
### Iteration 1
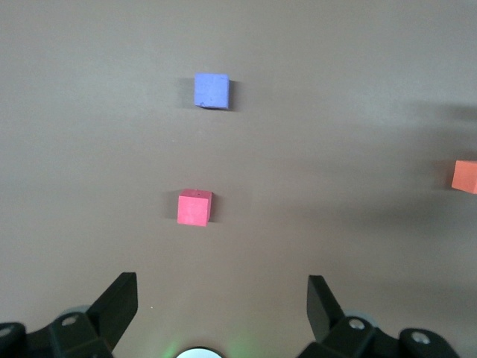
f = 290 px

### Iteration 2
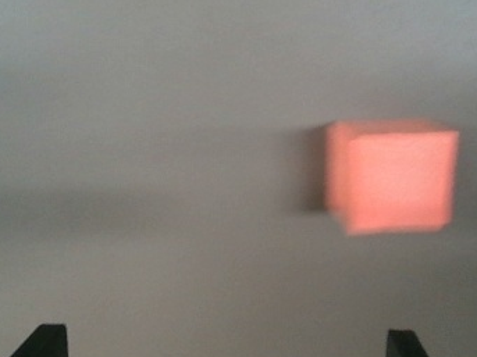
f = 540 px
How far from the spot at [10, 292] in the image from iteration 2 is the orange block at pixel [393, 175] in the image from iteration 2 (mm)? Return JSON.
{"estimate_mm": 275}

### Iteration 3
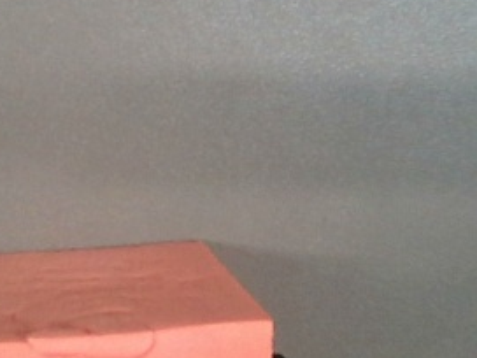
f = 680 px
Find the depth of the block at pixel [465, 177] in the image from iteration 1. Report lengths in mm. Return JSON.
{"estimate_mm": 592}
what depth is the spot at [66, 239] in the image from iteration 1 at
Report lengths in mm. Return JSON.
{"estimate_mm": 659}

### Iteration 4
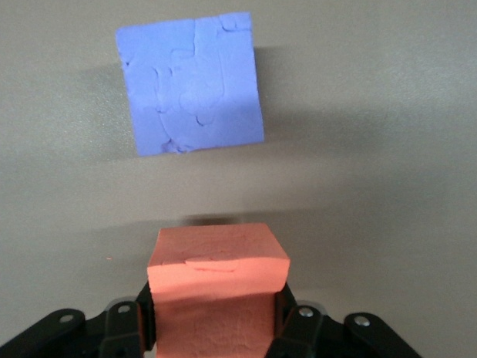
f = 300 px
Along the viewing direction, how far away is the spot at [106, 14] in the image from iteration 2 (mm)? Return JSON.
{"estimate_mm": 344}
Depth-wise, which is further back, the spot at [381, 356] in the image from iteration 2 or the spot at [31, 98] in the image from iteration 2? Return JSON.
{"estimate": "spot at [381, 356] in the image from iteration 2"}
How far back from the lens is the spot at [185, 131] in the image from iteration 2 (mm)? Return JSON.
{"estimate_mm": 364}
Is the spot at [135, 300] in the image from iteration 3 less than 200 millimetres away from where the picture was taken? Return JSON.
{"estimate": true}
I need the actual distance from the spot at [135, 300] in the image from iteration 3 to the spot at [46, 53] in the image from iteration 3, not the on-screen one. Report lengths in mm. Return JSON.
{"estimate_mm": 64}
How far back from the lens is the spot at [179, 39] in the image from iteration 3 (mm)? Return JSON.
{"estimate_mm": 167}
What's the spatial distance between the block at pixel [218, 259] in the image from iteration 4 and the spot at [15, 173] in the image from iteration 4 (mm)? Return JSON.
{"estimate_mm": 160}
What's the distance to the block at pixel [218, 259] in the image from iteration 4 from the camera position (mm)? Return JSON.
{"estimate_mm": 126}
